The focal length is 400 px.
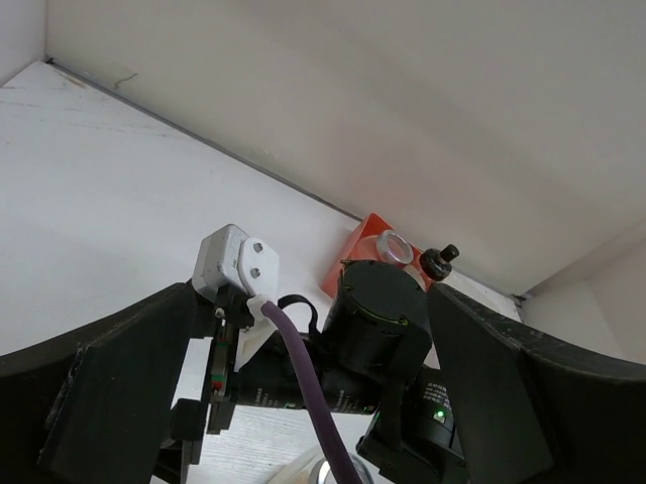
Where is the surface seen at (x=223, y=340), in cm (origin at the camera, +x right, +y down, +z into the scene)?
(-6.2, 5.6, 23.9)

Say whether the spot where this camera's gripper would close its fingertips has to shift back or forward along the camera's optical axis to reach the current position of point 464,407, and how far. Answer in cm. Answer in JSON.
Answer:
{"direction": "back", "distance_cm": 3.7}

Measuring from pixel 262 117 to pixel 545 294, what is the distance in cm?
85.3

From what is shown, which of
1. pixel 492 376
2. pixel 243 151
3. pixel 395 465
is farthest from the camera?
pixel 243 151

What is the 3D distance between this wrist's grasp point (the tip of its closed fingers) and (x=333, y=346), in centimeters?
11.3

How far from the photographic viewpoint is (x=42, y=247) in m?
0.430

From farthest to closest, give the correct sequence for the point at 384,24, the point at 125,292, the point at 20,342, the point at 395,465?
1. the point at 384,24
2. the point at 125,292
3. the point at 20,342
4. the point at 395,465

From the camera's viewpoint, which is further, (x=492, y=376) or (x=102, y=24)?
(x=102, y=24)

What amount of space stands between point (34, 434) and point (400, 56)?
645mm

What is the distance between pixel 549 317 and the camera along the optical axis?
3.267 ft

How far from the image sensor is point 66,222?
46.0cm

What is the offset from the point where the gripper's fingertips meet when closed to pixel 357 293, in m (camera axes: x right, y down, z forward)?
(0.025, 0.011, 0.086)

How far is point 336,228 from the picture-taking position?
2.487 feet

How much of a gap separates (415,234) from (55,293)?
680mm

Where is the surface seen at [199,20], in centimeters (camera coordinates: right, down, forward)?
(-18.3, -32.9, 56.6)

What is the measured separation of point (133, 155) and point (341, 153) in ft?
1.145

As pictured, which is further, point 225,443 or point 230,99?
point 230,99

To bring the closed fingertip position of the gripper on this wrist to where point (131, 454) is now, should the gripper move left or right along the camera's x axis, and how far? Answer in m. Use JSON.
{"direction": "left", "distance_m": 0.046}

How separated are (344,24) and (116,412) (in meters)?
0.601

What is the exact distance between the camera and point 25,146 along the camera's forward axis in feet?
1.603

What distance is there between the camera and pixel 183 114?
0.673 meters

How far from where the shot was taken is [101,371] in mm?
90

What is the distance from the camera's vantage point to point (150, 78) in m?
0.629

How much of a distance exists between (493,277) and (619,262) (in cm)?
28.2

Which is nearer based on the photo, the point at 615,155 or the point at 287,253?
the point at 287,253

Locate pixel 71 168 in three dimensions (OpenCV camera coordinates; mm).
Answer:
(-330, -102, 506)

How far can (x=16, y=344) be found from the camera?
0.366 m
